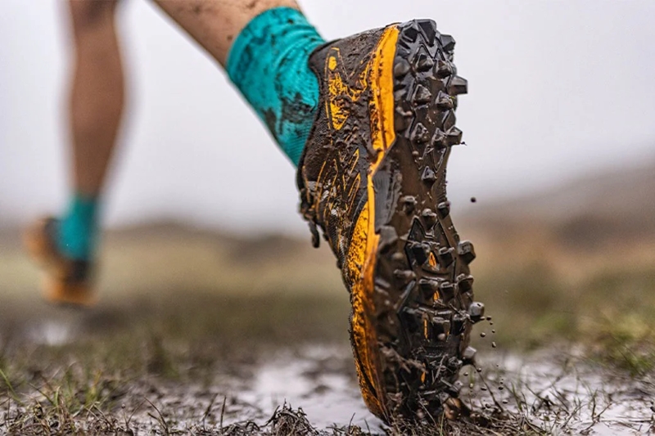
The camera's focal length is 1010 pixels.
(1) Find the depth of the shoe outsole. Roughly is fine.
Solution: about 656 millimeters
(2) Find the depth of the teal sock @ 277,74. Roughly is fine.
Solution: about 777 millimeters
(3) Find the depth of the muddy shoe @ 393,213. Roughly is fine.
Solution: about 645 millimeters
